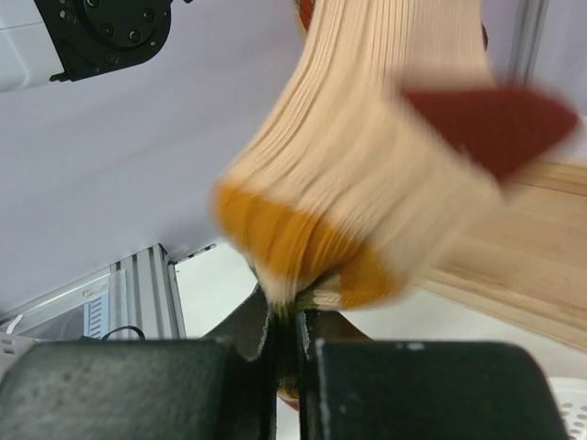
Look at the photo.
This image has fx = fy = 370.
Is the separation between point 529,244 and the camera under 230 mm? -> no
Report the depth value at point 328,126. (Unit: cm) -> 9.7
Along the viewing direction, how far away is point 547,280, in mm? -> 412
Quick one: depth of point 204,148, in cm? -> 55.9
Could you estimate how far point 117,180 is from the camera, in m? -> 0.537
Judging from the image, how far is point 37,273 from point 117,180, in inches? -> 8.3
